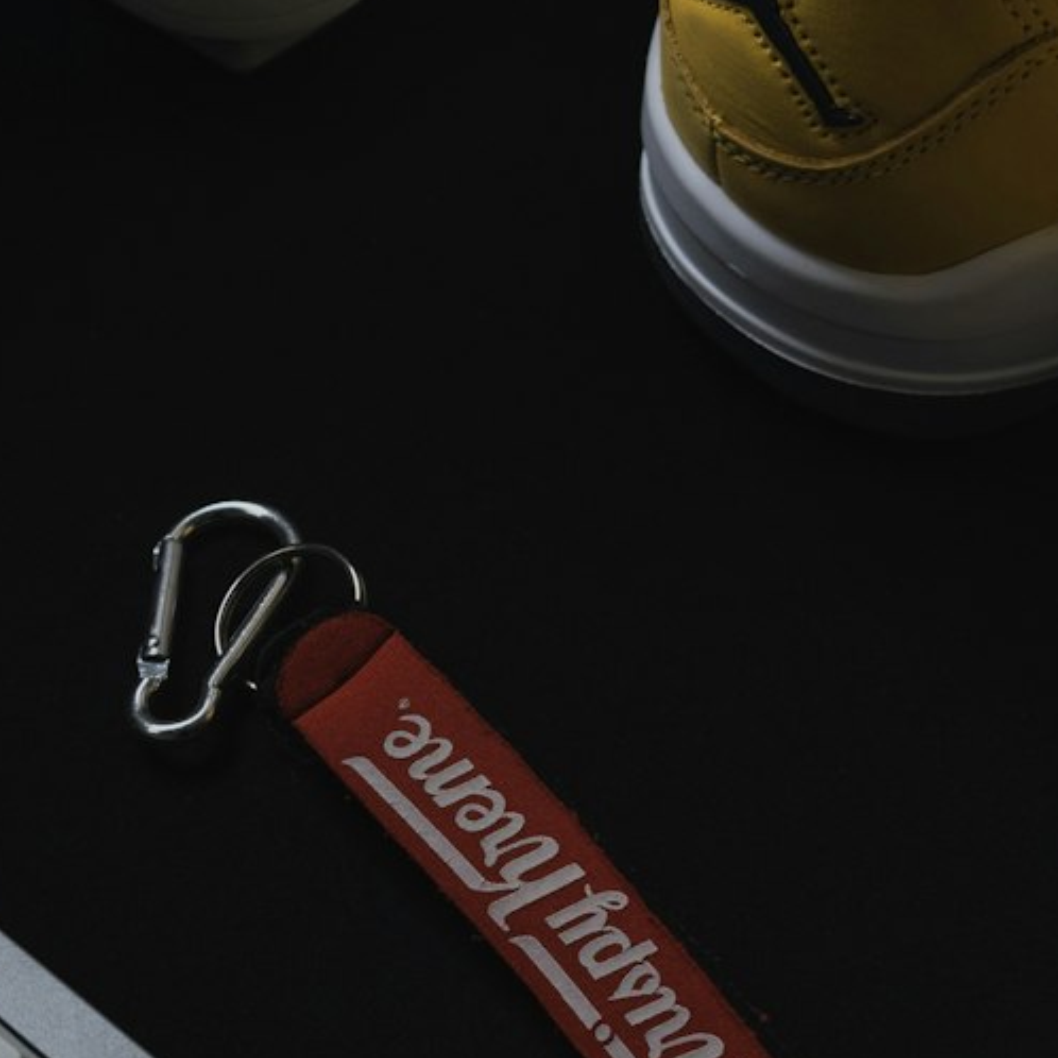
Operator: Teleop here, how wide is the silver carabiner at column 222, row 621 so I can set the jaws?
Robot: ~1.6 centimetres
Operator: Longest side of the silver carabiner at column 222, row 621 — how long?
Robot: ~3.7 centimetres
Operator: what is distance of the silver carabiner at column 222, row 621 to the camera
Robot: ~45.8 centimetres
